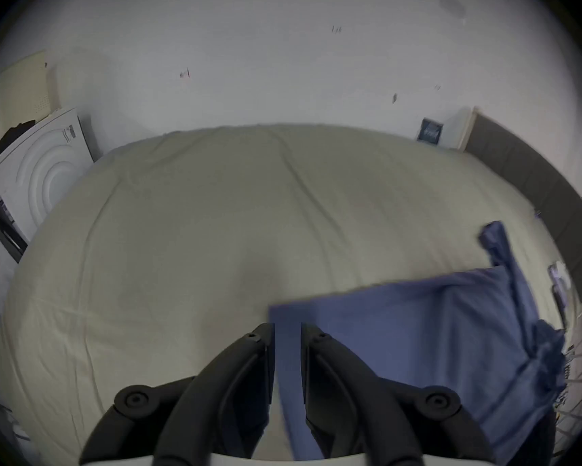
Can you tell if the spot at pixel 199,214 is more than 600 mm away from the camera?
No.
Range to the spot at pixel 198,159 in mm? Tell me briefly.
It's roughly 420 mm from the lens.
Depth to the spot at pixel 321,238, please. [mm] Tell me briefly.
The spot at pixel 321,238 sits about 247 mm away.
Is the spot at pixel 408,285 nearer to the camera than the spot at pixel 447,208, or the other way round? Tell me briefly.
The spot at pixel 408,285 is the nearer one.
